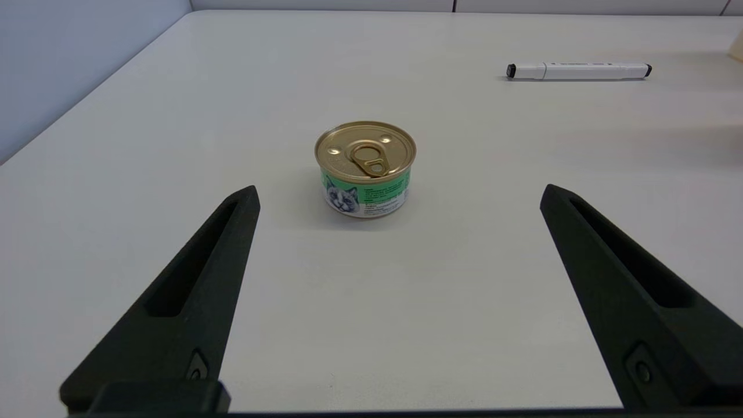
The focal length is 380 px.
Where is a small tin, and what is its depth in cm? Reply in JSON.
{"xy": [364, 150], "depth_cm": 24.6}
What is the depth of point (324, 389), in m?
0.167
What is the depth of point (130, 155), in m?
0.296
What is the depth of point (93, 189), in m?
0.266
